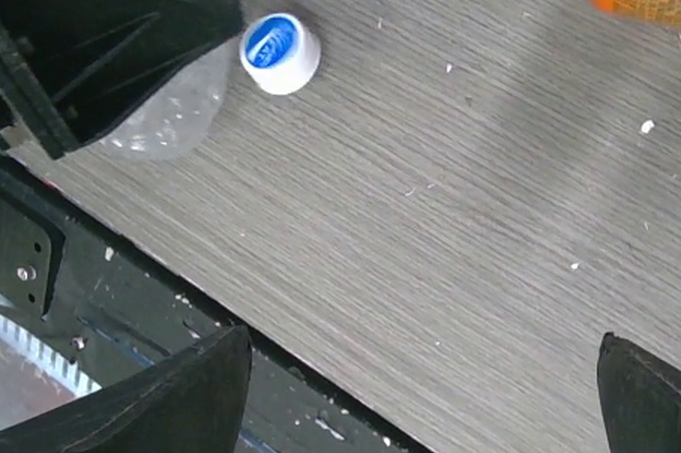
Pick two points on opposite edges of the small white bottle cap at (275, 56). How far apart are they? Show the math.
Actual span ≈ 3.1 cm
Opposite edges: (253, 79), (305, 27)
Apparent span = √((305 - 253)² + (79 - 27)²) = 74 px
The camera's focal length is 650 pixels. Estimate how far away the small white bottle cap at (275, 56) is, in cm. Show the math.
Depth = focal length × actual span / apparent span = 650 × 3.1 / 74 = 27.2 cm
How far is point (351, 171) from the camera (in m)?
0.295
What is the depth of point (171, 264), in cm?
36.0
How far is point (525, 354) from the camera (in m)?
0.292
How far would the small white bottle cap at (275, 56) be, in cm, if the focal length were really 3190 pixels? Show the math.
Depth = focal length × actual span / apparent span = 3190 × 3.1 / 74 = 133.6 cm
